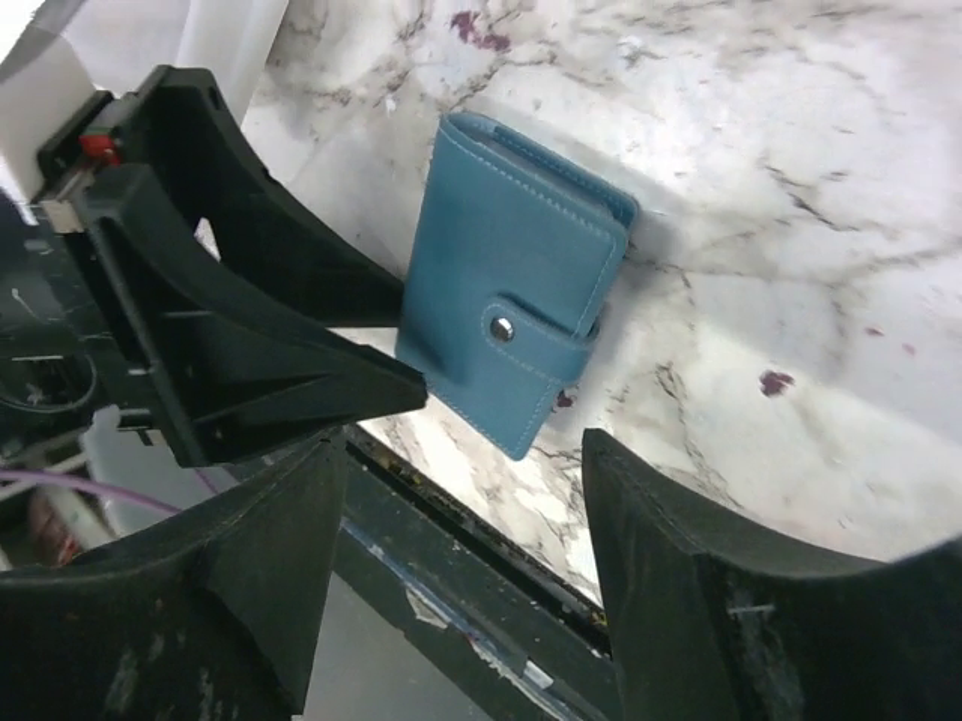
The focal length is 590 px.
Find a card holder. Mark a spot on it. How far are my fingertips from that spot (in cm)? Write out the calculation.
Where the fingertips would meet: pixel (462, 442), depth: about 14.9 cm
Card holder: pixel (522, 232), depth: about 18.5 cm
Forward = object depth - fingertip depth = 18.5 - 14.9 = 3.6 cm
Right of the fingertips: about 1.7 cm
Down from the fingertips: about -6.1 cm
Total distance = sqrt(forward^2 + right^2 + down^2) = sqrt(3.6^2 + 1.7^2 + (-6.1)^2) = 7.3 cm
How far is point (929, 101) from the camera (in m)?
0.129
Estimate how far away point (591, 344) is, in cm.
19.3
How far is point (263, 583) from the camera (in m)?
0.094
